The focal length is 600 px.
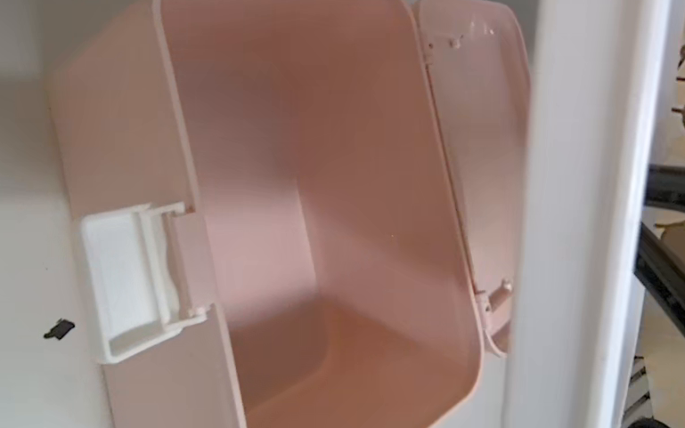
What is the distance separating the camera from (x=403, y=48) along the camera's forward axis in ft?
1.072

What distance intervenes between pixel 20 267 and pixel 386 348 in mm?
204

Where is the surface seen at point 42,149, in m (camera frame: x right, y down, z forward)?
(-0.146, -0.033, 0.315)

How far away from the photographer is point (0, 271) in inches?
11.81

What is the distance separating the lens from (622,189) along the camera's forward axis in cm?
14.2

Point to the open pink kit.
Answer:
(123, 123)

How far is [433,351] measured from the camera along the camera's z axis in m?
0.358

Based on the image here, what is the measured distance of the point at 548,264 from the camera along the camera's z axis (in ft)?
0.520

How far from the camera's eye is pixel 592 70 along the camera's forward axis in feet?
0.453

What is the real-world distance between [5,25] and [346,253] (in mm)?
222

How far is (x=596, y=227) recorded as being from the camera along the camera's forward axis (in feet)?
0.487

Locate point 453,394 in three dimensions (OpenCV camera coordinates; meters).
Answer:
(0.063, 0.090, 0.330)

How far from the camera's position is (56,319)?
314mm

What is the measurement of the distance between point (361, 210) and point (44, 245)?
0.171 metres

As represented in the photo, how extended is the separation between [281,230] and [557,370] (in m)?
0.262
